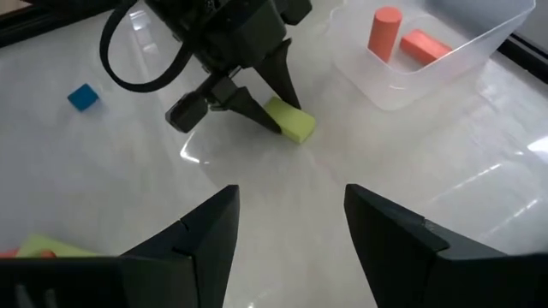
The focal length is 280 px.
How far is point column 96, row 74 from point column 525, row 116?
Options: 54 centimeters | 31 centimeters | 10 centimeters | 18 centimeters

54 centimeters

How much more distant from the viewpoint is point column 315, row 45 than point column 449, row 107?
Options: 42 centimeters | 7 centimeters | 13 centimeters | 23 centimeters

7 centimeters

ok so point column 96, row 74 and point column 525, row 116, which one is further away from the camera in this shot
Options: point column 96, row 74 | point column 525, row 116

point column 96, row 74

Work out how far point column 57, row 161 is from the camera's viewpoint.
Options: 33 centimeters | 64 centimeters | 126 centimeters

33 centimeters

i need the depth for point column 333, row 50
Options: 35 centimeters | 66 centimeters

35 centimeters

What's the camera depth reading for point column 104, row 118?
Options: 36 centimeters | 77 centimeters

36 centimeters

